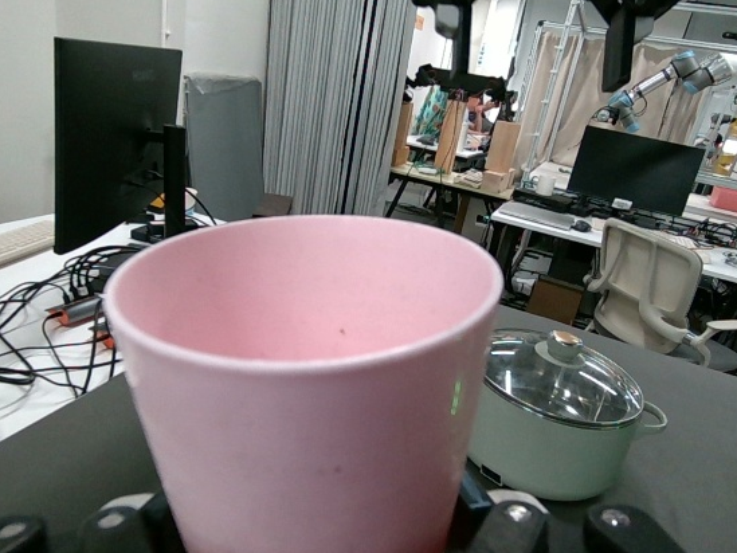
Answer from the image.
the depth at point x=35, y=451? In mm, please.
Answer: approximately 609 mm
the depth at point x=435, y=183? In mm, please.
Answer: approximately 2625 mm
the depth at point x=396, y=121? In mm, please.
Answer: approximately 2392 mm
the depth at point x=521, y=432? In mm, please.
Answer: approximately 631 mm
